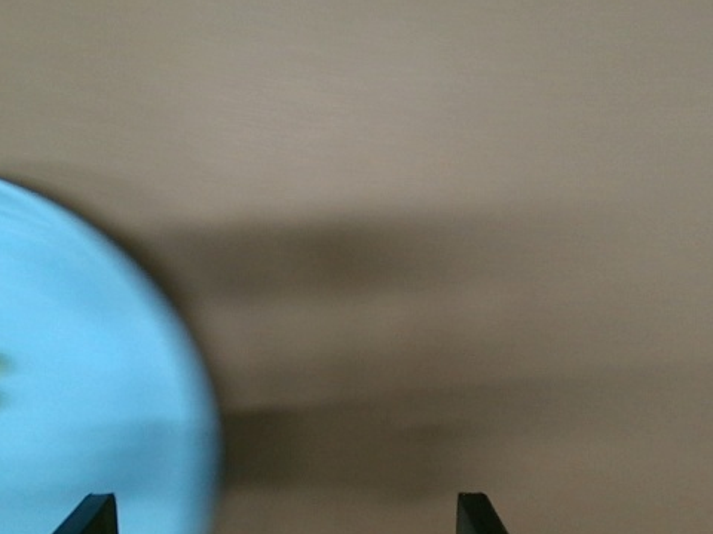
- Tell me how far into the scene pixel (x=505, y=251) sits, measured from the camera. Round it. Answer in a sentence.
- The camera is 9 inches from pixel (x=505, y=251).
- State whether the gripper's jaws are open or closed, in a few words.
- The jaws are open
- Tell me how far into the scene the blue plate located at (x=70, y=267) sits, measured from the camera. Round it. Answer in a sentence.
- The depth is 8 inches.
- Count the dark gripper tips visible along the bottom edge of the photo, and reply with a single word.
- Two
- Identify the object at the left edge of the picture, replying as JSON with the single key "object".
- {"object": "round blue plate"}
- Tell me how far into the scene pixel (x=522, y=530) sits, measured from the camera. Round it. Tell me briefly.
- Estimated at 9 inches.
